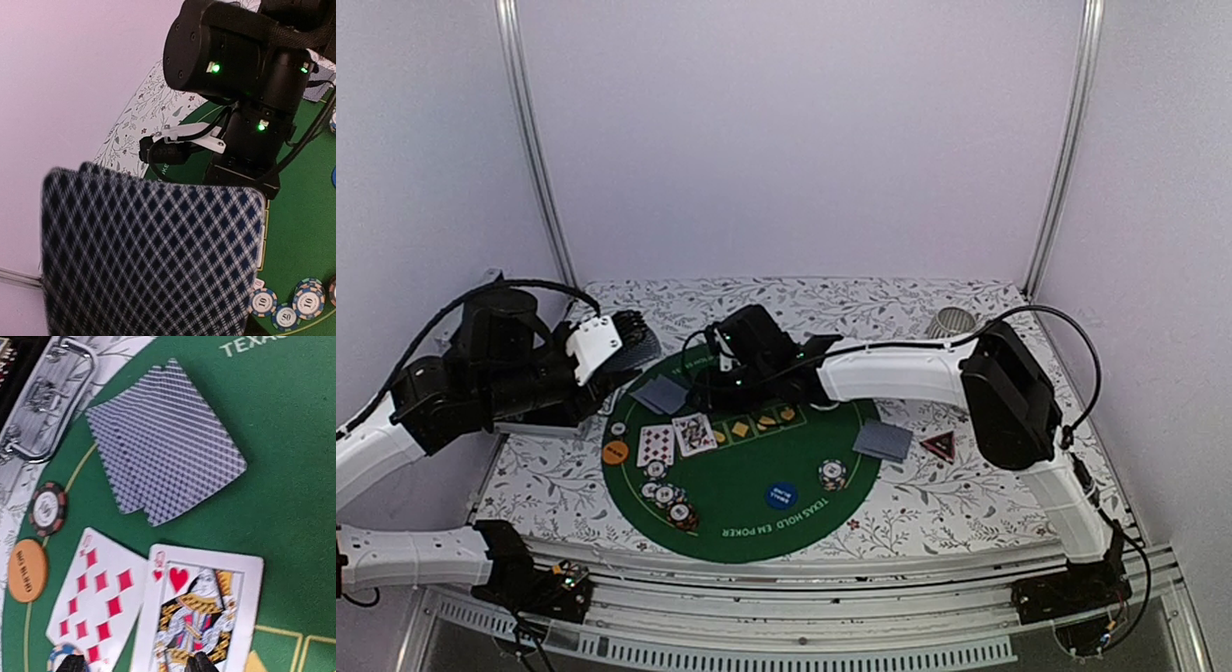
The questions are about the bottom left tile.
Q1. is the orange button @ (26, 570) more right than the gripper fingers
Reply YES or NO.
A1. NO

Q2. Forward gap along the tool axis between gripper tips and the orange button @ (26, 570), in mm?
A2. Approximately 133mm

